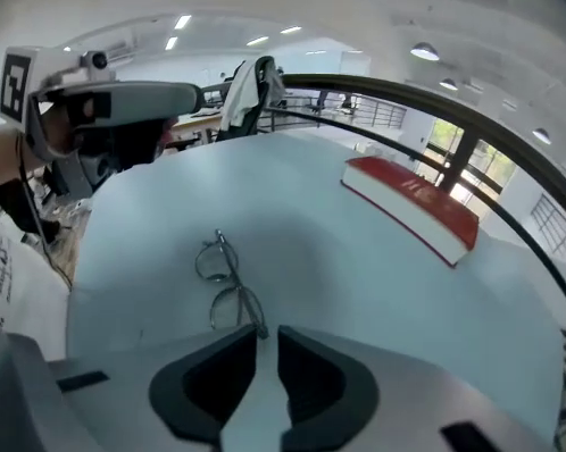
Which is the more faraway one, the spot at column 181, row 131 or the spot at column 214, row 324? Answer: The spot at column 181, row 131, I'd say.
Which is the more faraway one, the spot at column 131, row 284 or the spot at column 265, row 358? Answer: The spot at column 131, row 284, I'd say.
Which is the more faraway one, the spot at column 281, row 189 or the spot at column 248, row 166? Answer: The spot at column 248, row 166, I'd say.
